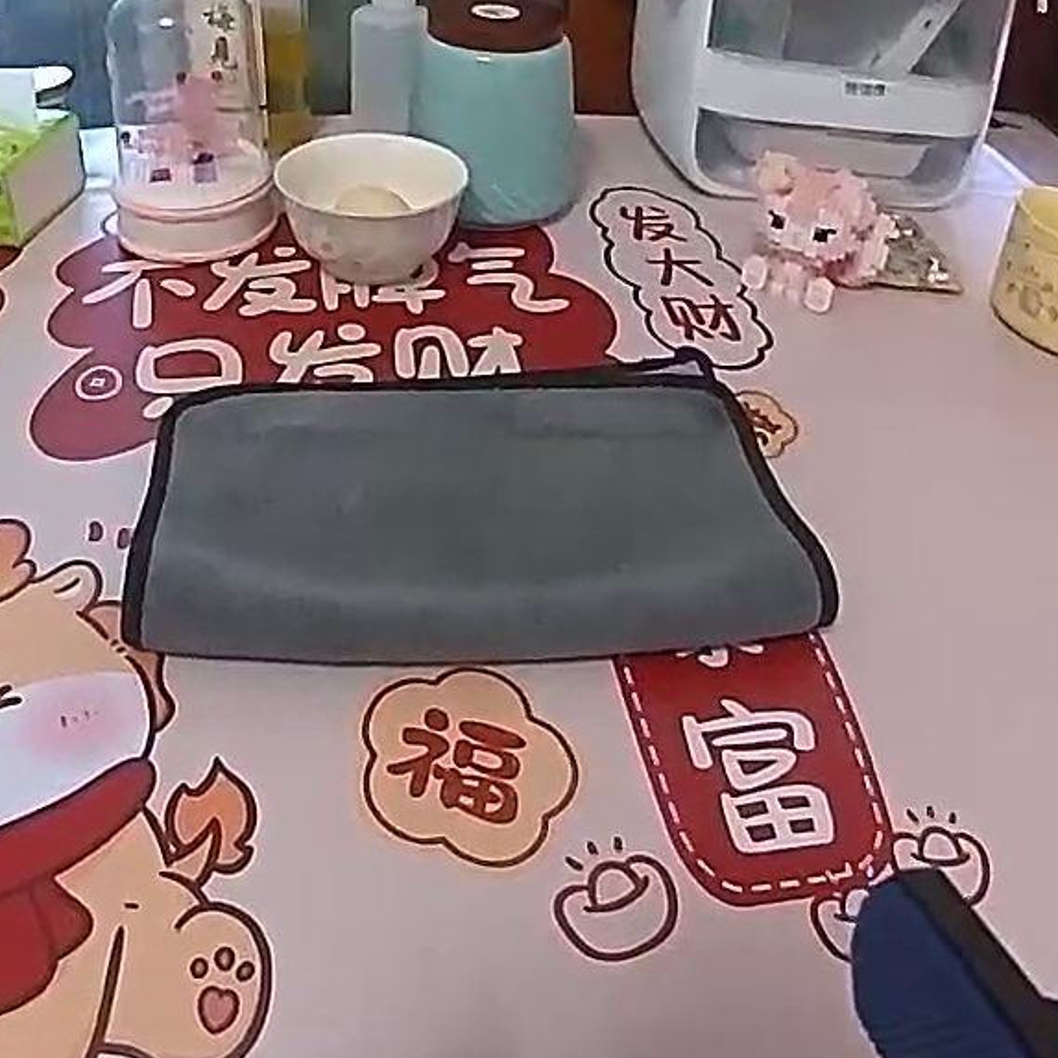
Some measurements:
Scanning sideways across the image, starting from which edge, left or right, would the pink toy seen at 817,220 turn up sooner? right
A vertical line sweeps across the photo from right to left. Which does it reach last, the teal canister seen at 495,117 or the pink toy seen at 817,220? the teal canister
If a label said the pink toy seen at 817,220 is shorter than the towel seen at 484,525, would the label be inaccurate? no
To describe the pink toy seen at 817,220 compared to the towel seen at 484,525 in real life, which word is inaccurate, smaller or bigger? bigger
